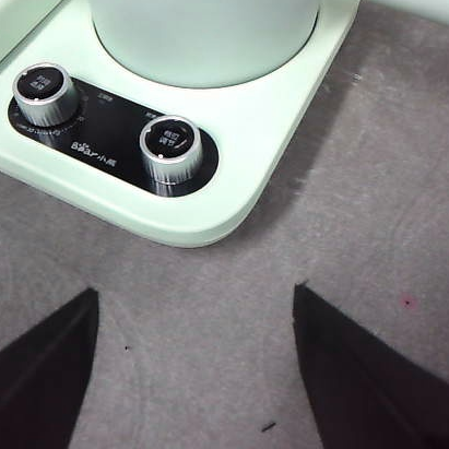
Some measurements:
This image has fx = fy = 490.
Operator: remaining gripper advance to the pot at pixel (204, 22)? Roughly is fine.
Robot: ~0.17 m
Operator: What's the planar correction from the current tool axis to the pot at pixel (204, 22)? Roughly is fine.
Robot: 0.01 m to the right / 0.06 m up
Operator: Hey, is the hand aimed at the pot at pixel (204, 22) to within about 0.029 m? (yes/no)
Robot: no
